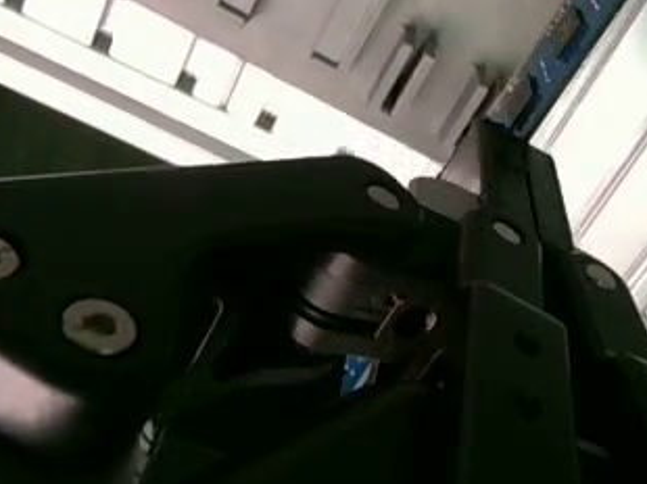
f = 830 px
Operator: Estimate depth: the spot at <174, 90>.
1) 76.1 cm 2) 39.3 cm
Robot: 2
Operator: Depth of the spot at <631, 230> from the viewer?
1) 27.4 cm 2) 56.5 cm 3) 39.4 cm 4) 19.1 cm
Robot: 3
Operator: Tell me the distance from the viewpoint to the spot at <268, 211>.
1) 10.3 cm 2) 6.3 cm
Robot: 1
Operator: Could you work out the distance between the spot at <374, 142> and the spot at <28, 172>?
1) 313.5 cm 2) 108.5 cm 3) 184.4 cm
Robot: 2
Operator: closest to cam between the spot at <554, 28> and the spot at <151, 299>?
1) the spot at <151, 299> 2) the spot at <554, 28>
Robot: 1
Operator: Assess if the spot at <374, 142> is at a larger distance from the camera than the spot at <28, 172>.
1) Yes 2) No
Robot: 2
